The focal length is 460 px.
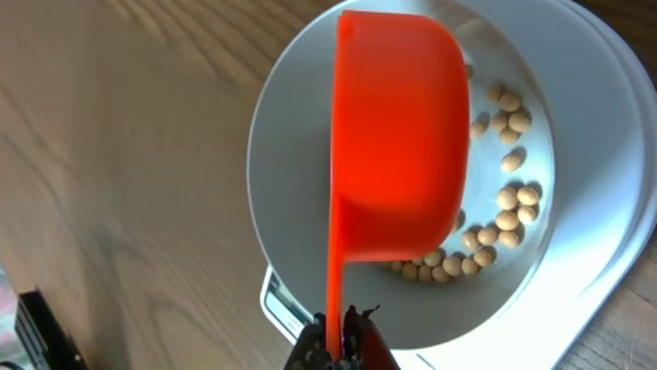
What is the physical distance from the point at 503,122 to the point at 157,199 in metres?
0.311

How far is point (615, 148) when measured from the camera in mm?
147

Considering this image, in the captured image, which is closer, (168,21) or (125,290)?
(168,21)

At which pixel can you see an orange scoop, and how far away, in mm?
[400,140], 95 mm

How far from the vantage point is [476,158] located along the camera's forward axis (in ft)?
0.565

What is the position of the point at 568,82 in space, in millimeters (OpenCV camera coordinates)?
(80, -34, 153)

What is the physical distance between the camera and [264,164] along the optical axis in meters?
0.192

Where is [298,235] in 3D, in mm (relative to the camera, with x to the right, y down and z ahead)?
(-13, 21, 194)

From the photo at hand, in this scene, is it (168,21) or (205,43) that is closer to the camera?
(205,43)

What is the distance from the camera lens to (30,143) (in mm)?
572

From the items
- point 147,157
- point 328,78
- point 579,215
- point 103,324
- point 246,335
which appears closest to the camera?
point 579,215

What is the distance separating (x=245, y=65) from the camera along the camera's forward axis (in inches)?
12.33

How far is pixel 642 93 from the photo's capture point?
152 mm

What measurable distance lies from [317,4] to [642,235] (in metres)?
0.203

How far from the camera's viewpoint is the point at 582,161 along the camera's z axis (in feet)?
0.498

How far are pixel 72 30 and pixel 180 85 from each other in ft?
0.683

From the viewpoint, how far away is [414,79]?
0.318 feet

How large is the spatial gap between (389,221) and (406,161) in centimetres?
1.3
